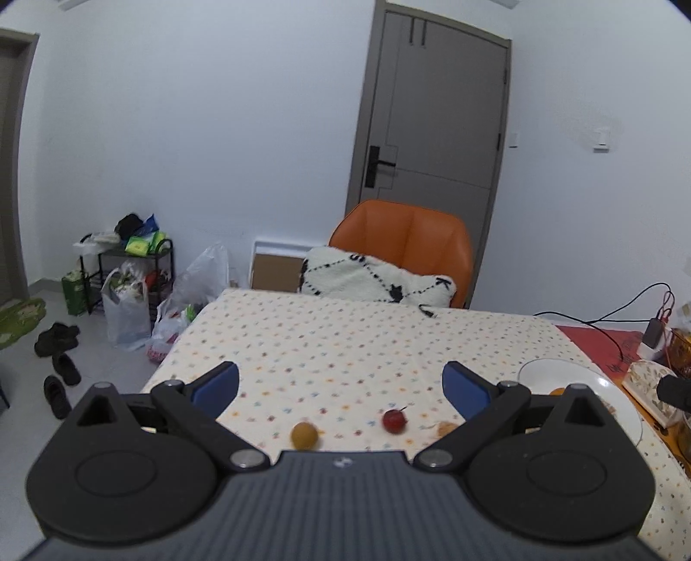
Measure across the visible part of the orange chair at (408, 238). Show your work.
Physical size: about 45.4 cm
Endpoints: (351, 210), (473, 270)
Apparent size = sqrt((473 - 351)^2 + (270 - 210)^2) = 136 px
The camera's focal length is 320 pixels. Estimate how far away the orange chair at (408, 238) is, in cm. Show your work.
Distance from the camera = focal length * physical size / apparent size = 320 * 45.4 / 136 = 106.8 cm
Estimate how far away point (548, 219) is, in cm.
125.8
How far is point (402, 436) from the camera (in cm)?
30.4
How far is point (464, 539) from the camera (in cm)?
3.7
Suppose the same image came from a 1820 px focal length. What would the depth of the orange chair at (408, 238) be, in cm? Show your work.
Distance from the camera = focal length * physical size / apparent size = 1820 * 45.4 / 136 = 607.6 cm
